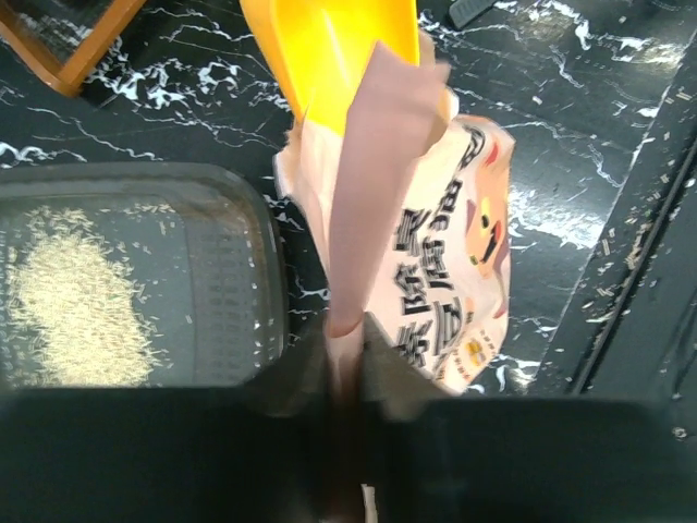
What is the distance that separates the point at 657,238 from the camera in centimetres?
34.7

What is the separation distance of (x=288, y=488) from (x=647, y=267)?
1.258 ft

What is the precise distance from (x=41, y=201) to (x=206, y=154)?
0.18 meters

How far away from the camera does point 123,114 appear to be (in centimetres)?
42.7

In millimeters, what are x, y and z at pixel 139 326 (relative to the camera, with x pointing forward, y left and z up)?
(425, 212, -61)

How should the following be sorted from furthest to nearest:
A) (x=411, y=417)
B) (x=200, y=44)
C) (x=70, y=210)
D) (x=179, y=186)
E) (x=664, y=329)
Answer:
1. (x=70, y=210)
2. (x=200, y=44)
3. (x=664, y=329)
4. (x=179, y=186)
5. (x=411, y=417)

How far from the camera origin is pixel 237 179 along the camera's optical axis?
0.33m

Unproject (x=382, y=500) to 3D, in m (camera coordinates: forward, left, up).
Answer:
(0.070, -0.005, -0.039)

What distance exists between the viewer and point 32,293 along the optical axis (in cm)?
44.4

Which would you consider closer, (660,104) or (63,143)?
(660,104)

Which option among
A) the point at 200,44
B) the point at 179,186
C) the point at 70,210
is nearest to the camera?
the point at 179,186

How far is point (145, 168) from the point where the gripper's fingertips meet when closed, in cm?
26.2

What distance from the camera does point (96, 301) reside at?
42.7cm

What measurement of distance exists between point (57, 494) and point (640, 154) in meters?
0.42

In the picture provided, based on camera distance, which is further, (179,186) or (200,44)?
(200,44)

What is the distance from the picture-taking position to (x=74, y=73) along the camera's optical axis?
40.5cm

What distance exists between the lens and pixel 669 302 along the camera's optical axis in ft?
1.13

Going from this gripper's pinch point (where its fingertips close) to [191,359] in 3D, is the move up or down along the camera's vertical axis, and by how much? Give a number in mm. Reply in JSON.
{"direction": "down", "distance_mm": 73}

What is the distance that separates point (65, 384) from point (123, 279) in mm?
135

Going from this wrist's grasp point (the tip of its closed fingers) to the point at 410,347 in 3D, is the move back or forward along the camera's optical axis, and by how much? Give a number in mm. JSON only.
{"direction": "forward", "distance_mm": 35}

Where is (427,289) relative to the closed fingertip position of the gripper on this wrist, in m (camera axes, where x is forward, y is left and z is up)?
(0.049, -0.038, 0.008)

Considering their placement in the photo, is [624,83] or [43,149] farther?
[43,149]

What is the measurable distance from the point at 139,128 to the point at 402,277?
0.36 meters

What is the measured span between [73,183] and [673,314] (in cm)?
49.5

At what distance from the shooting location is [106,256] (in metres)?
0.43

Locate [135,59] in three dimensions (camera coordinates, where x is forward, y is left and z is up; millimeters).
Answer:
(421, 215, 206)

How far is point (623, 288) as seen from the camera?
1.175 ft
